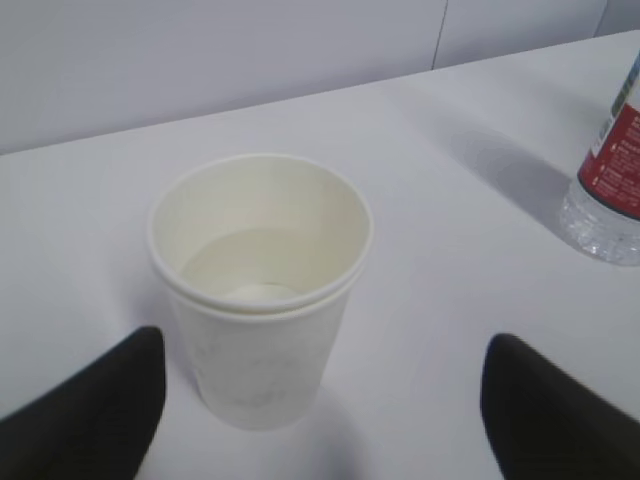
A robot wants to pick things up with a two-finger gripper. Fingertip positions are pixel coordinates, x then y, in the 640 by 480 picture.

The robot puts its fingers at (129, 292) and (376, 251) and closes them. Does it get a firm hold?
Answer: Yes

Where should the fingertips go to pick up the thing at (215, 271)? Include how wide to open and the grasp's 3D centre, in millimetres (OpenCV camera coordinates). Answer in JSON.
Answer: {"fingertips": [[131, 276], [390, 280]], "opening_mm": 90, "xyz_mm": [-19, 19, 173]}

